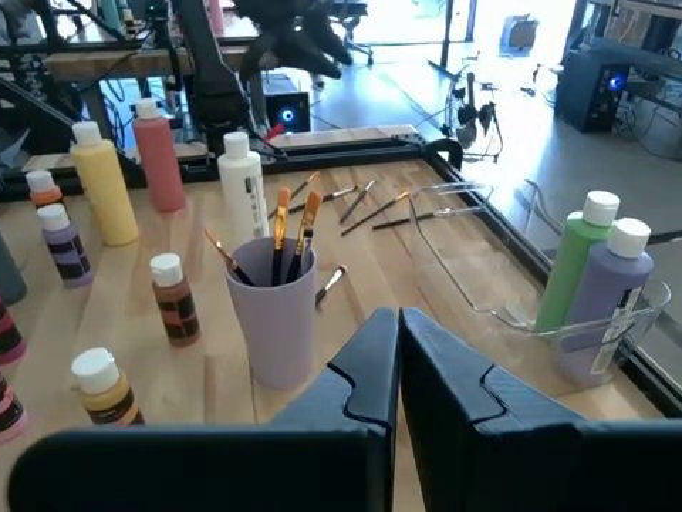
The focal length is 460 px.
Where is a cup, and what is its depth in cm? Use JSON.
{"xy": [274, 307], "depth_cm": 36.9}
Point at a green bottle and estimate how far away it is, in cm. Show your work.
Location: (587, 226)
Edges: (550, 329), (600, 191)
Span in the image = sqrt((600 - 550)^2 + (329 - 191)^2) = 147 px
Actual span ≈ 14.1 cm
Distance from the camera = focal length * actual span / span in the image = 460 * 14.1 / 147 = 44.1 cm
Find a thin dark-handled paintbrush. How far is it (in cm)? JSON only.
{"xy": [237, 268], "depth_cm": 38.8}
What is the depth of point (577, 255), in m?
0.41
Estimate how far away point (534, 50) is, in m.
4.87
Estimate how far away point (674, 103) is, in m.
3.03
